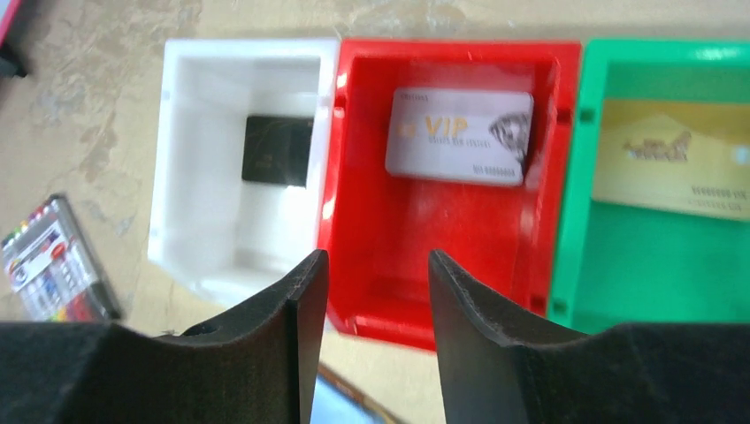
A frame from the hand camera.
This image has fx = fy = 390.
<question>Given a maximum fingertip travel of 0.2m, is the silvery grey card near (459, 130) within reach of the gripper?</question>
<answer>Yep</answer>
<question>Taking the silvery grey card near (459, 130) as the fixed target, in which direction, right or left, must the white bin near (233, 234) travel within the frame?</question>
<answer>right</answer>
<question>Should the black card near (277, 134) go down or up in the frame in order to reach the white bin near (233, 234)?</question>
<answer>down</answer>
